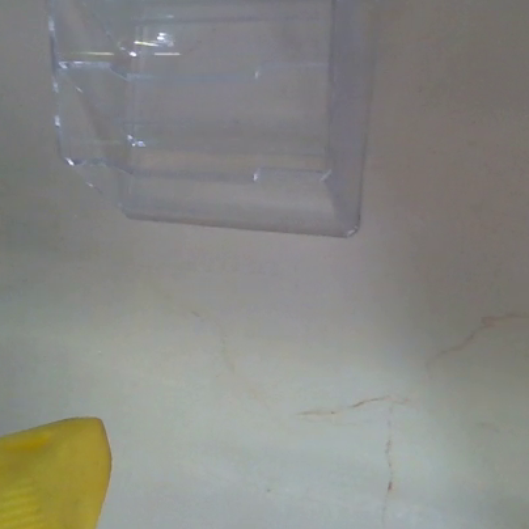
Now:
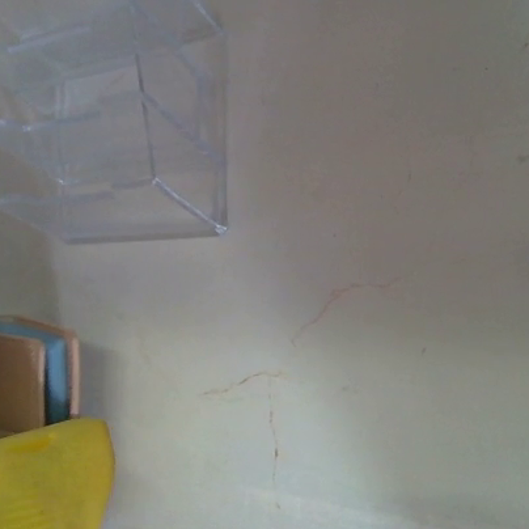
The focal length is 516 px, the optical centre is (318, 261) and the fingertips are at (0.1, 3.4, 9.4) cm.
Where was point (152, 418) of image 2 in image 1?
[231, 432]
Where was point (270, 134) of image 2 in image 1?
[427, 130]
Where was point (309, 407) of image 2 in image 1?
[437, 440]
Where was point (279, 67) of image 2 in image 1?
[449, 54]
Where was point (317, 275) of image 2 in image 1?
[466, 299]
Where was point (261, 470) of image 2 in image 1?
[368, 502]
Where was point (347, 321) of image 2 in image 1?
[497, 353]
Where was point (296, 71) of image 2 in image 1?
[470, 63]
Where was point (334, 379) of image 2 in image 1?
[470, 412]
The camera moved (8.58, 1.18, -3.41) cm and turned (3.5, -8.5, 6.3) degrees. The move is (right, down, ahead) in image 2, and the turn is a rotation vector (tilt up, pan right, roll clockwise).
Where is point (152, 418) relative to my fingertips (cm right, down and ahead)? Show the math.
Match in image 1: (231, 432)
Lens distortion: small
Without the rotation = (231, 432) rotated by (-3.5, 8.5, -6.3) degrees = (328, 470)
Disparity in x = 328 - 152 = 176 px
Pixels from centre = 328 - 318 = 10 px
Depth = (focal length * move right - pixels from centre * move ahead) / disparity = (516 * 8.58 - 10 * (-3.41)) / 176 = (4427.28 - (-34.1)) / 176 = 4461.38 / 176 = 25.3 cm
Right of the camera = (x - centre x) * depth / focal length = (152 - 318) * 25.3 / 516 = -8.1 cm
Down from the camera = (y - centre y) * depth / focal length = (418 - 261) * 25.3 / 516 = 7.7 cm
From the fingertips = (right, down, depth) - fingertips = (-8.1, 7.7, 25.3) - (0.1, 3.4, 9.4) = (-8.2, 4.3, 15.9) cm
Would closing now pinch that exact spot? no
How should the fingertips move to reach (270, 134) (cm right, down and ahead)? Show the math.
Match in image 1: (427, 130)
Lens distortion: small
Without the rotation = (427, 130) rotated by (-3.5, 8.5, -6.3) degrees = (494, 143)
Disparity in x = 494 - 270 = 224 px
Pixels from centre = 494 - 318 = 176 px
Depth = (focal length * move right - pixels from centre * move ahead) / disparity = (516 * 8.58 - 176 * (-3.41)) / 224 = (4427.28 - (-600.16)) / 224 = 5027.44 / 224 = 22.4 cm
Right of the camera = (x - centre x) * depth / focal length = (270 - 318) * 22.4 / 516 = -2.1 cm
Down from the camera = (y - centre y) * depth / focal length = (134 - 261) * 22.4 / 516 = -5.5 cm
From the fingertips = (right, down, depth) - fingertips = (-2.1, -5.5, 22.4) - (0.1, 3.4, 9.4) = (-2.2, -8.9, 13.0) cm
Would closing now pinch that exact spot? no
